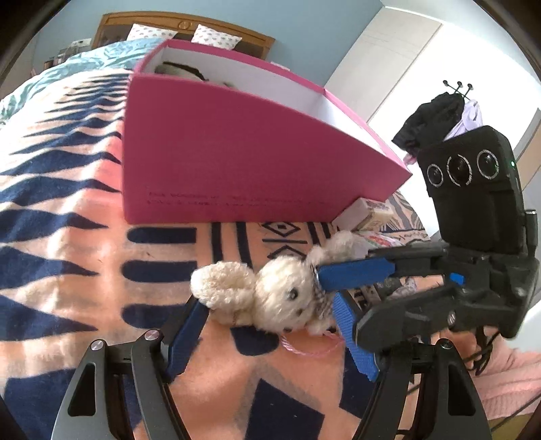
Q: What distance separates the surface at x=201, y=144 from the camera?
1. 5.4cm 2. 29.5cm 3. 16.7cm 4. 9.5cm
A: 4.
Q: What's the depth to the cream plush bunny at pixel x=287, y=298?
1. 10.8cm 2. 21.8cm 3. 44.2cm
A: 1.
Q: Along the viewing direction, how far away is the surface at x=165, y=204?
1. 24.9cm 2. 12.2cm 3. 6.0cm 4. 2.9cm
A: 2.
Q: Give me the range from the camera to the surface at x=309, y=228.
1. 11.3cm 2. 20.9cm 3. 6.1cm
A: 2.
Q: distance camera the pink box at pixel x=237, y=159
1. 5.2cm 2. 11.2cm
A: 2.
